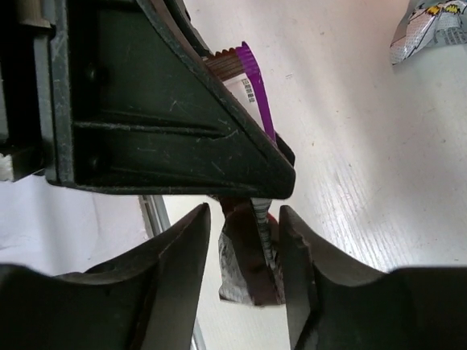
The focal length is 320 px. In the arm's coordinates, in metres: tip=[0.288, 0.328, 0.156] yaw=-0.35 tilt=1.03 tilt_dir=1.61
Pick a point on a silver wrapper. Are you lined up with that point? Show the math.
Silver wrapper: at (451, 19)
Spot straight below the gripper: (244, 212)
Gap right in the picture ≈ 0.085 m
Gap up in the picture ≈ 0.119 m
Picture right, in the arm's axes = (cos(yaw), sin(yaw)) = (cos(-0.35), sin(-0.35)) = (0.939, -0.343)
Picture up, in the arm's axes = (-sin(yaw), cos(yaw)) = (0.343, 0.939)
Move = gap right * picture right + gap up * picture up = 0.085 * (0.939, -0.343) + 0.119 * (0.343, 0.939) = (0.121, 0.083) m
Goal = tip + move = (0.288, 0.328) + (0.121, 0.083) = (0.409, 0.411) m
Distance to move = sqrt(0.121^2 + 0.083^2) = 0.147 m
Lined up (within 0.02 m)? 0.147 >= 0.02, so no
